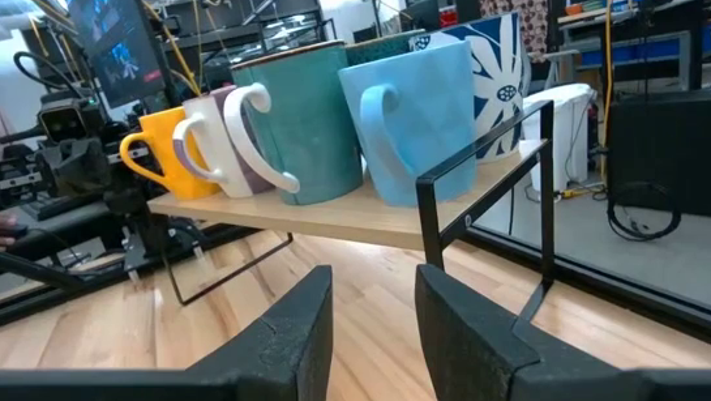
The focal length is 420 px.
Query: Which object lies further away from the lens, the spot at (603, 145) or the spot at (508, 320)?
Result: The spot at (603, 145)
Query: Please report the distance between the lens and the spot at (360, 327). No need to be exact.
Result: 0.4 metres
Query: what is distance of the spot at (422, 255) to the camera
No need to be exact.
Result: 0.5 metres
